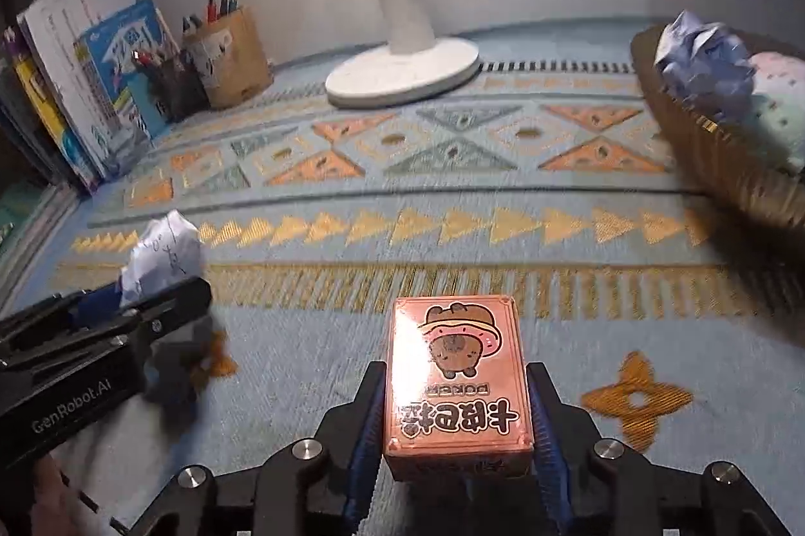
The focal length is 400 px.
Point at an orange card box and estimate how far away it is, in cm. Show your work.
Pixel: (456, 412)
Opposite edges: (386, 389), (526, 385)
Span in the image = sqrt((526 - 386)^2 + (389 - 385)^2) = 140 px
Real span: about 3.9 cm
Distance = focal length * real span / span in the image = 400 * 3.9 / 140 = 11.1 cm
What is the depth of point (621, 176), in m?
0.225
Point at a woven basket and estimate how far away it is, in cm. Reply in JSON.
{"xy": [717, 151], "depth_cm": 13.1}
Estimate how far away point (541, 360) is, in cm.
15.6
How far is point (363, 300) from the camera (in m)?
0.189
